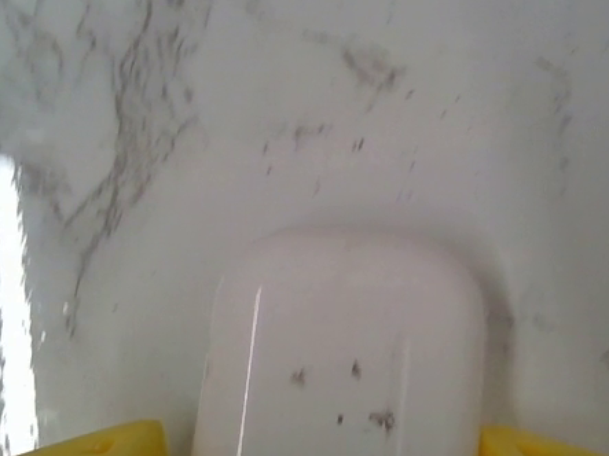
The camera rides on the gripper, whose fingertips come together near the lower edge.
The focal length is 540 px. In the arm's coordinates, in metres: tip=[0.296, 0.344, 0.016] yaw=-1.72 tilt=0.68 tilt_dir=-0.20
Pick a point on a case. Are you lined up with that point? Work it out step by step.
Case: pixel (341, 388)
Where the gripper would land if lowered straight down: (315, 446)
Offset right in the image ≈ 0.005 m
Offset up in the image ≈ 0.010 m
Image right, in the arm's axes = (cos(yaw), sin(yaw)) = (cos(-1.72), sin(-1.72)) = (-0.149, -0.989)
Image up, in the arm's axes = (-sin(yaw), cos(yaw)) = (0.989, -0.149)
Move = offset right × image right + offset up × image up = 0.005 × (-0.149, -0.989) + 0.010 × (0.989, -0.149) = (0.009, -0.006) m
Goal = tip + move = (0.296, 0.344) + (0.009, -0.006) = (0.305, 0.338) m
Distance to move = √(0.009² + (-0.006)²) = 0.011 m
Lined up (within 0.02 m)? 0.011 < 0.02, so yes
